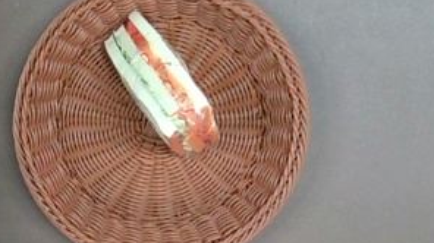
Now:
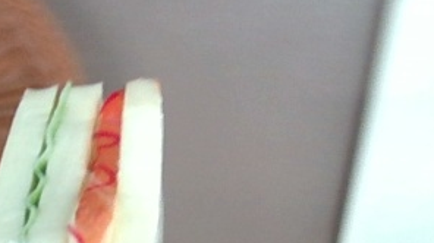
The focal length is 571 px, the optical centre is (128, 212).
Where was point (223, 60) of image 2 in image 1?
[406, 76]
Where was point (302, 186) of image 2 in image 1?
out of view
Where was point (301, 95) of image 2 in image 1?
out of view
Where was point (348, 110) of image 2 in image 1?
out of view
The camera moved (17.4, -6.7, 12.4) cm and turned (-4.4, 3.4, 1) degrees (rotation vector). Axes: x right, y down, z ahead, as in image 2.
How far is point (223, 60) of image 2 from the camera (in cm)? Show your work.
Same point in image 1: (406, 76)
Lens distortion: small
Corrected for the turn = (406, 76) rotated by (4.4, -3.4, -1) degrees = (368, 28)
Shift in x = 368 - 223 = 145 px
Pixels from centre = 368 - 128 = 240 px
Depth = (focal length * move right - pixels from centre * move ahead) / shift = (571 * 17.4 - 240 * 12.4) / 145 = (9935.4 - 2976) / 145 = 6959.4 / 145 = 48.0 cm
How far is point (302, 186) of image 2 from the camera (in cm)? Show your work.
Same point in image 1: out of view, so can't triangulate
Depth by eye: about 50.7 cm
